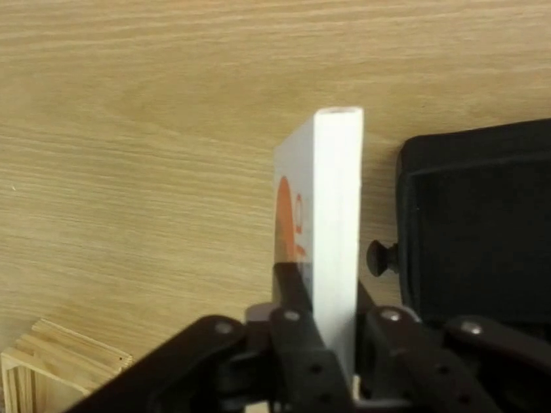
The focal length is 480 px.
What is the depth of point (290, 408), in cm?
8.7
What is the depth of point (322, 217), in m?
0.137
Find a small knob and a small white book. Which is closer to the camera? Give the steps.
Small knob: pixel (382, 258), depth ≈ 32.9 cm
Small white book: pixel (336, 216), depth ≈ 13.6 cm
Depths: 13.6 < 32.9
Closer to the camera: small white book
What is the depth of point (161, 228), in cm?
40.3
